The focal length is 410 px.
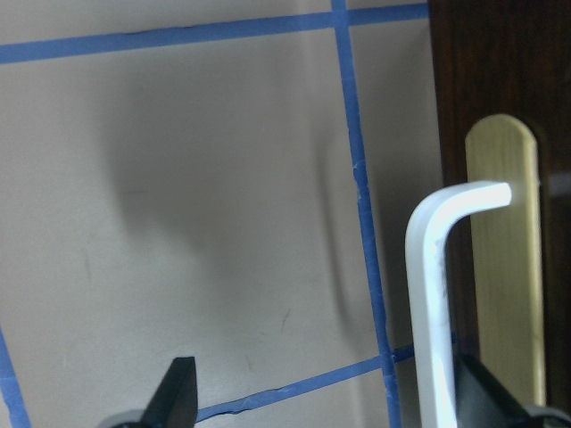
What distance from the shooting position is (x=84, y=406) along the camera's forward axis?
0.262 m

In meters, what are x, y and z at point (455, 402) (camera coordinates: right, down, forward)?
(0.057, 0.063, 0.140)

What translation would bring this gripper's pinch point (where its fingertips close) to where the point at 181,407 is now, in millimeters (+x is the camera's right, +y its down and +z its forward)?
(-45, 1, -33)

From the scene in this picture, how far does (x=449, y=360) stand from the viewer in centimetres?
16.5

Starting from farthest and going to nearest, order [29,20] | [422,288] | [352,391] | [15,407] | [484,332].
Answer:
1. [352,391]
2. [15,407]
3. [29,20]
4. [484,332]
5. [422,288]

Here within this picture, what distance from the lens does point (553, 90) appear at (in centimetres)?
15.5

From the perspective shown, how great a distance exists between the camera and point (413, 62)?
0.286 metres

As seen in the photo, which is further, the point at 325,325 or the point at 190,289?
the point at 325,325

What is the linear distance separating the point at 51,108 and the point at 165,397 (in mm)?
191

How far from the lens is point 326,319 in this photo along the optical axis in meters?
0.295

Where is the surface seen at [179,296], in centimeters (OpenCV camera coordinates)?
(-7.0, 5.2, 26.7)

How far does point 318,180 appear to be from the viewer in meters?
0.280

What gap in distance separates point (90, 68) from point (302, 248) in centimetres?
17.0

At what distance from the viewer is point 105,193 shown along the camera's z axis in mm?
248

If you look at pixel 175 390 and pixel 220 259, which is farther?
pixel 220 259

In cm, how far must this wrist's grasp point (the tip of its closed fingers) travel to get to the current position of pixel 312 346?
14.0

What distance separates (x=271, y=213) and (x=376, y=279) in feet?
0.303

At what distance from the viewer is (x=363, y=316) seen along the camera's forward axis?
0.991 feet

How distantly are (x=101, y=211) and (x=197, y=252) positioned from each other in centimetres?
6.3

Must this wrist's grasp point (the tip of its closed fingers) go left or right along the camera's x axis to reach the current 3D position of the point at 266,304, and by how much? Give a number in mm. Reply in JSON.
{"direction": "left", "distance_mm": 27}

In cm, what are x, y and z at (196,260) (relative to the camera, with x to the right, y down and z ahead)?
(-5.9, 2.9, 26.7)

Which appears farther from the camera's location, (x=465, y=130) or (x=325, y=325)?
(x=325, y=325)

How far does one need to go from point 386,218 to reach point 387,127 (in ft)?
0.210

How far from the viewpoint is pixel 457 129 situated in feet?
0.691

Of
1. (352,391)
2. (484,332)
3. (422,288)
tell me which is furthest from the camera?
(352,391)

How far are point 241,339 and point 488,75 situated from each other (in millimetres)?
214

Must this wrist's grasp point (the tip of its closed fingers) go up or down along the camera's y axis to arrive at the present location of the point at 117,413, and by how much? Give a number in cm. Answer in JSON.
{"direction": "down", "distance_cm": 7.1}
